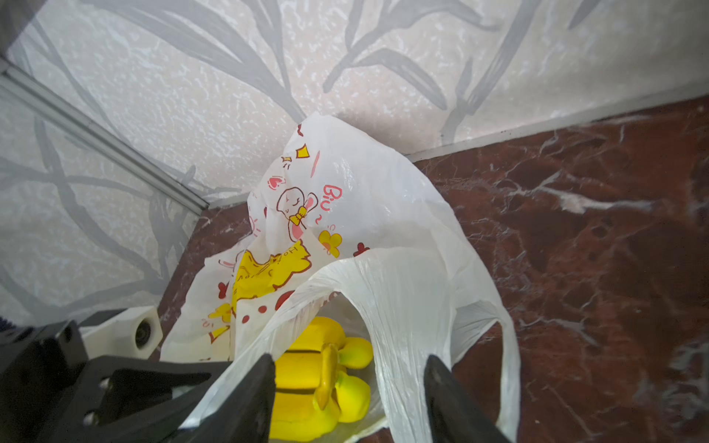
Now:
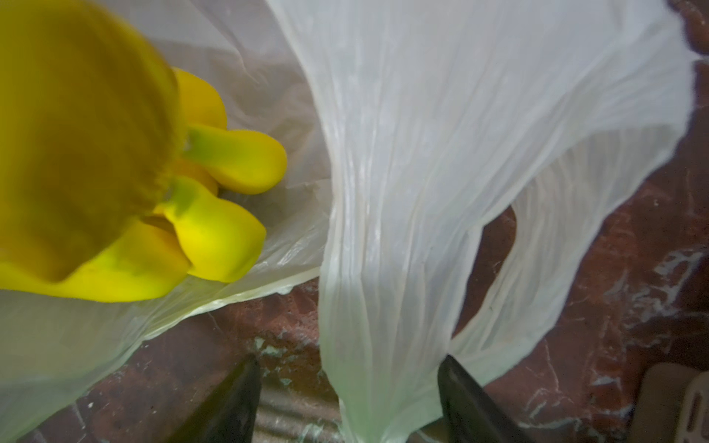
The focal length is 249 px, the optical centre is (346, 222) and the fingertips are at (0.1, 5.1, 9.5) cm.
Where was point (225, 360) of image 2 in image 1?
out of view
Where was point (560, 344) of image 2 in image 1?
out of view
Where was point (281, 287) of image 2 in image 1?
[383, 423]
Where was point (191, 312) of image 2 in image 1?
out of view
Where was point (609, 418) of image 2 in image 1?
out of view
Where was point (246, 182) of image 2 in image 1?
[358, 365]
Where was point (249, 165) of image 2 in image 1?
[358, 357]
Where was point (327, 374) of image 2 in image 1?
out of view
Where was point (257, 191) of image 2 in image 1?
[363, 366]
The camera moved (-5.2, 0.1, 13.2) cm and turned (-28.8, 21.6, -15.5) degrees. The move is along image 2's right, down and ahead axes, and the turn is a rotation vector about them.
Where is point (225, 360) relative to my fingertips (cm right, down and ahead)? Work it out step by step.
Same point in image 1: out of view, so can't triangulate
Estimated depth: about 14.3 cm
Right of the camera: about -7.0 cm
Down from the camera: about 7.4 cm
Offset = (right, down, depth) - fingertips = (-7.0, 7.4, 14.3) - (0.1, 5.1, 9.5) = (-7.1, 2.3, 4.8) cm
Between the fingers? no
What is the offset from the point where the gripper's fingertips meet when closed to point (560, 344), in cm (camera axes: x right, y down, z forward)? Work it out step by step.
Same point in image 1: out of view, so can't triangulate
Estimated depth: about 14.3 cm
Right of the camera: about 12.3 cm
Down from the camera: about 6.5 cm
Offset = (right, down, depth) - fingertips = (12.3, 6.5, 14.3) - (0.1, 5.1, 9.5) = (12.2, 1.4, 4.8) cm
Between the fingers? no
